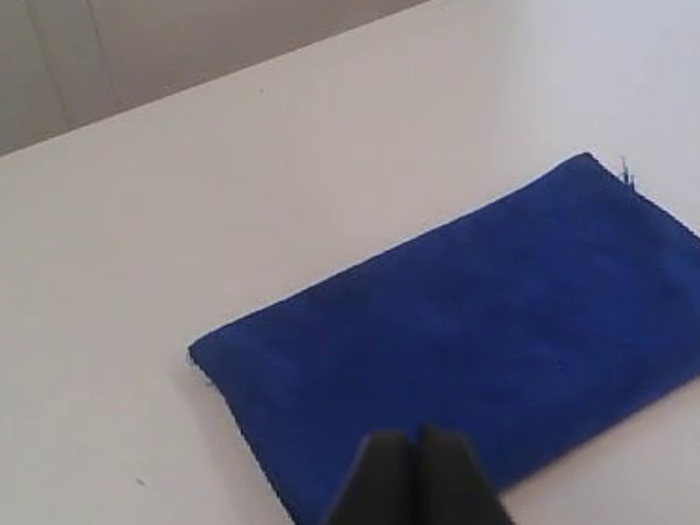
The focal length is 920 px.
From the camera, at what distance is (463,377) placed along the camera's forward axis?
0.488 meters

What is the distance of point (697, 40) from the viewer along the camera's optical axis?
75.6 cm

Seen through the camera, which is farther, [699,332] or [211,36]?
[211,36]

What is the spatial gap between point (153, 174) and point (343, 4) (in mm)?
421

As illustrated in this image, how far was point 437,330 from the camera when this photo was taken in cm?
51.6

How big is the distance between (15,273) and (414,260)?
25.6cm

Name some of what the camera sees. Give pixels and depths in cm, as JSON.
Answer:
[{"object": "towel", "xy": [499, 324], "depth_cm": 51.4}]

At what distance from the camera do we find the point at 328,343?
516 millimetres

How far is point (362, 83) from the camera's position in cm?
74.9

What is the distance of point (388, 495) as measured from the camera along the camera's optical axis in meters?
0.097

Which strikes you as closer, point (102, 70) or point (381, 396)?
point (381, 396)

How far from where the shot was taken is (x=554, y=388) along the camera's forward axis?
0.474 m

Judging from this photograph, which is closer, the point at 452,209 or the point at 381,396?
the point at 381,396

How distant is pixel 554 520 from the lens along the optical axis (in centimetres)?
42.9

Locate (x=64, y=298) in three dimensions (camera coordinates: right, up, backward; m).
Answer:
(-0.175, -0.022, -0.586)

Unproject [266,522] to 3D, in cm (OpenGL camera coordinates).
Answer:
(-4.0, -12.5, -45.0)

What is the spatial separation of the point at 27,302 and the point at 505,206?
305mm

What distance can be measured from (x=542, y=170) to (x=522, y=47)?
177 millimetres
